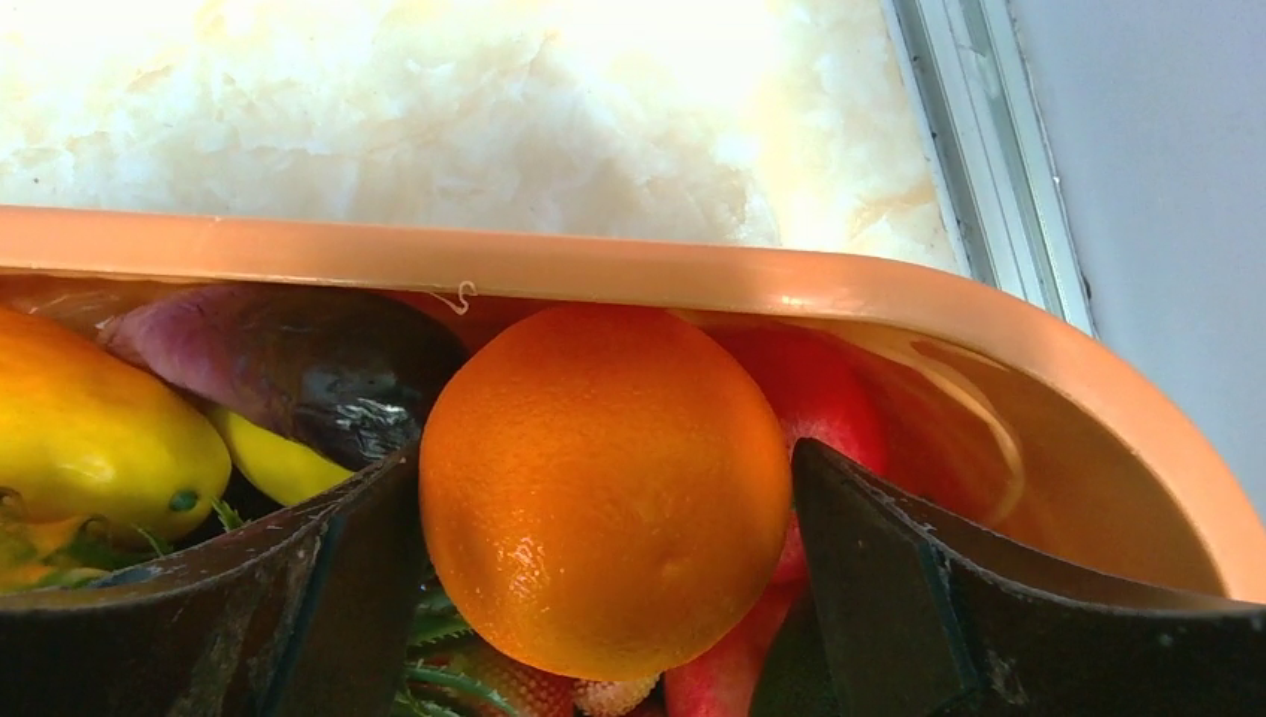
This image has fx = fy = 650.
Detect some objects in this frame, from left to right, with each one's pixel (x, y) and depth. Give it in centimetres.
1. yellow mango: [84, 429]; 16.1 cm
2. yellow mango: [285, 471]; 18.5 cm
3. purple eggplant: [353, 377]; 14.9 cm
4. red vegetable: [808, 377]; 17.2 cm
5. orange plastic basin: [1039, 435]; 11.3 cm

